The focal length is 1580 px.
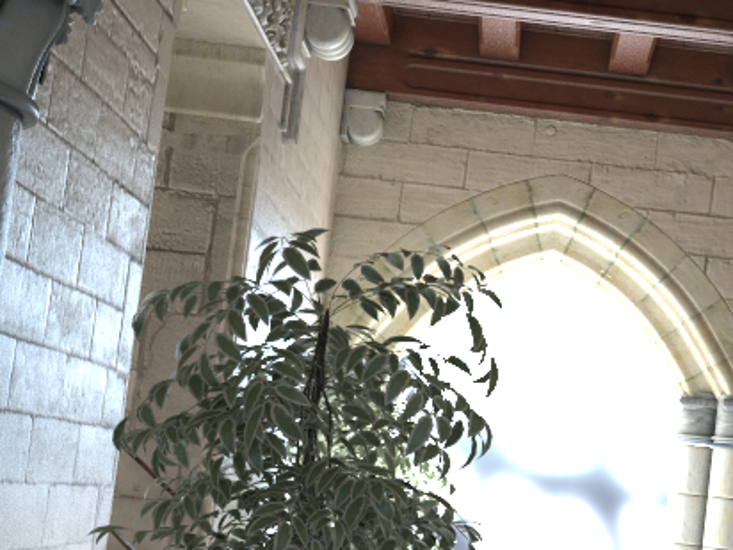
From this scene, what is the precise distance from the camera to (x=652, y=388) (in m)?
8.96

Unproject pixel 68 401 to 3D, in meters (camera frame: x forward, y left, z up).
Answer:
(3.43, 0.63, -0.27)

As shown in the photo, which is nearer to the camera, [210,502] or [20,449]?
[20,449]

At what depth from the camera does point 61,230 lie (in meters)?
3.27

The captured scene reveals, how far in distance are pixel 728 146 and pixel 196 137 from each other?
115 inches

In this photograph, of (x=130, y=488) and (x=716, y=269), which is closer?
(x=130, y=488)

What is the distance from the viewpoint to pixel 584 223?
724 cm

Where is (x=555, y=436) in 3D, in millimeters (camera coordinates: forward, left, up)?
(8965, -1085, -928)

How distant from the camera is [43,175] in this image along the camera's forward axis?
10.3 ft

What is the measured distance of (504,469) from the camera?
897 centimetres

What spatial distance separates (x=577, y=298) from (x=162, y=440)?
6465 millimetres

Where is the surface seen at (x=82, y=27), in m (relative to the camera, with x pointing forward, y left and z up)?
(3.28, 0.56, 0.49)

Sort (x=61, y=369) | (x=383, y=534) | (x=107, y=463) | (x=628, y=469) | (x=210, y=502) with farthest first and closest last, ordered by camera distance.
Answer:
1. (x=628, y=469)
2. (x=210, y=502)
3. (x=107, y=463)
4. (x=61, y=369)
5. (x=383, y=534)

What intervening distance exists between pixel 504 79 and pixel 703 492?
83.1 inches

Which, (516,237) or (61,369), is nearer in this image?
(61,369)

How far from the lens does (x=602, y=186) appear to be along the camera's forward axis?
7.27 meters

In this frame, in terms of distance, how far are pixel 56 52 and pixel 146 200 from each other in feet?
2.73

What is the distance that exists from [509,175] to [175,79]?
7.72ft

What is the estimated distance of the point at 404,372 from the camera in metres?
2.71

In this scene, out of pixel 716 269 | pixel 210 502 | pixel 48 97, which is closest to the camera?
pixel 48 97

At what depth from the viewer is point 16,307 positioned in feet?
9.97

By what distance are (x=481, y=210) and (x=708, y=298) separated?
3.69ft

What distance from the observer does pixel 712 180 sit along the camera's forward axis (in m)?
7.22
